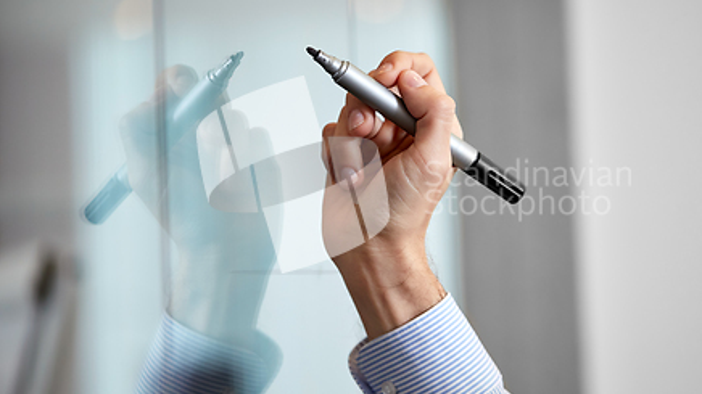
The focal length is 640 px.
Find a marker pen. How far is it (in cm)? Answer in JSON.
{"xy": [409, 124], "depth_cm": 33.0}
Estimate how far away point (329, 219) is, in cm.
31.9
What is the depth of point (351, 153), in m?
0.327
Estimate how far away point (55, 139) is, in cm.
22.2
